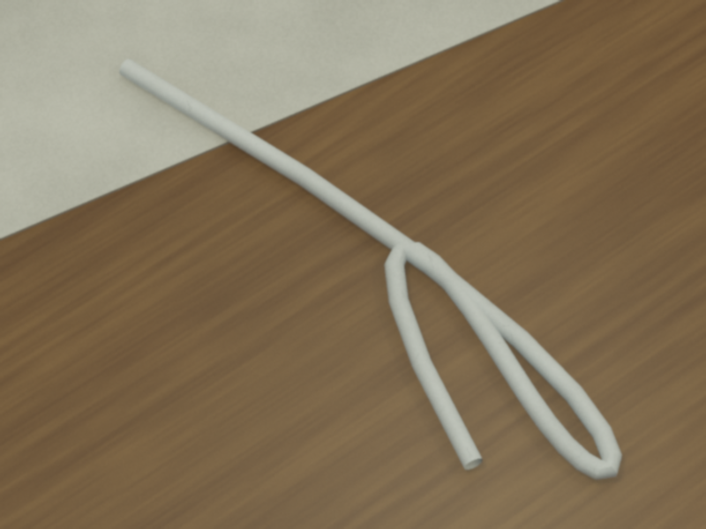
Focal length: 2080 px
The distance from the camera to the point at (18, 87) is 21.2 inches.
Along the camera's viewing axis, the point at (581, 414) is 19.3 inches out.
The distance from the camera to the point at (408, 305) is 19.8 inches.
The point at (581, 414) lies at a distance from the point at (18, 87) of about 6.7 inches.
